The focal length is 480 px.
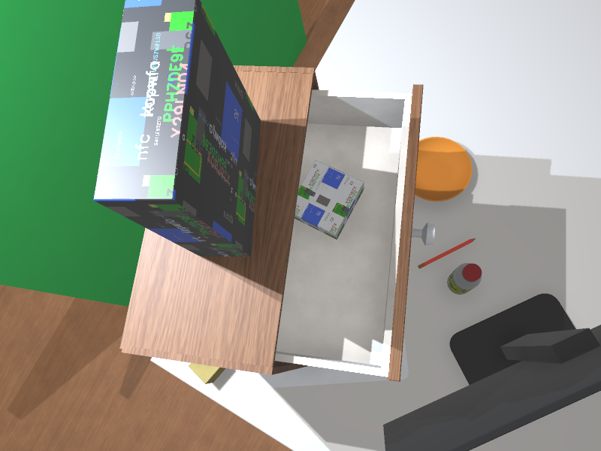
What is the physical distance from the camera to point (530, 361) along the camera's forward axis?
75.0cm

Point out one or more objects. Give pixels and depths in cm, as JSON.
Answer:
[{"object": "bottle", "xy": [464, 278], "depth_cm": 81.2}, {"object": "box", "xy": [327, 198], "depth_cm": 62.2}, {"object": "bowl", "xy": [441, 169], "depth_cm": 99.2}, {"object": "monitor", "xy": [511, 390], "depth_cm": 60.7}]

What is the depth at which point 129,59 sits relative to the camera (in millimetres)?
366

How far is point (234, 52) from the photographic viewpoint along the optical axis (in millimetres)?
1402

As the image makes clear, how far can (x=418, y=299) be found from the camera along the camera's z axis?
0.937 meters

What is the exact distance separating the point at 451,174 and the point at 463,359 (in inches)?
14.53

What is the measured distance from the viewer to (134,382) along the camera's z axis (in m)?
1.604

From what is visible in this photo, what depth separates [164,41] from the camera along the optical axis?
0.365 meters

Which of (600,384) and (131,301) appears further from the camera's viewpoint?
(131,301)

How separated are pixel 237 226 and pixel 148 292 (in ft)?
0.484

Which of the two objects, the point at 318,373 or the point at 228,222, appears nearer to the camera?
the point at 228,222

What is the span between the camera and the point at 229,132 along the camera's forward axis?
0.455 metres

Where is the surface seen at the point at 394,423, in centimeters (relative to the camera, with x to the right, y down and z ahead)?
(15.1, 31.9, 76.6)

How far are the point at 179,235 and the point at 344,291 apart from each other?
256 millimetres

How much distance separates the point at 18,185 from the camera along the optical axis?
0.923 metres

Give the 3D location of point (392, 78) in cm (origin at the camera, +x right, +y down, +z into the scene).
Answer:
(20.6, -32.9, 106.6)

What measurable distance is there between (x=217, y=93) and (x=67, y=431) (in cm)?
159.7

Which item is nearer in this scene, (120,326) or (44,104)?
(44,104)
